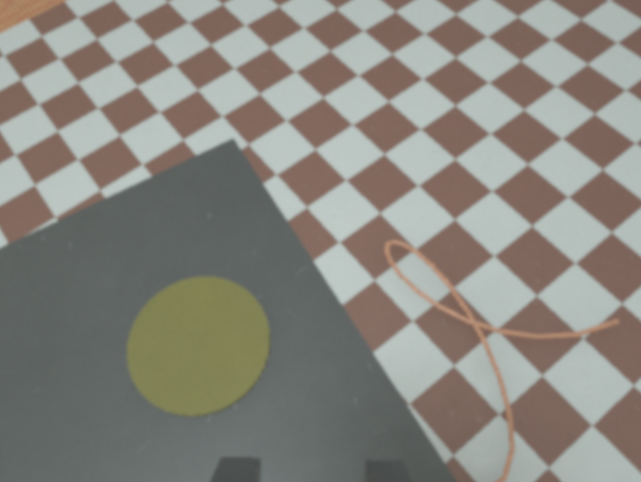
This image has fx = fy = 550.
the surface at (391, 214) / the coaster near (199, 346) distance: 6.7 in
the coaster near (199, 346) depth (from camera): 14.5 in
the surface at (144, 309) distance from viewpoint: 15.0 in
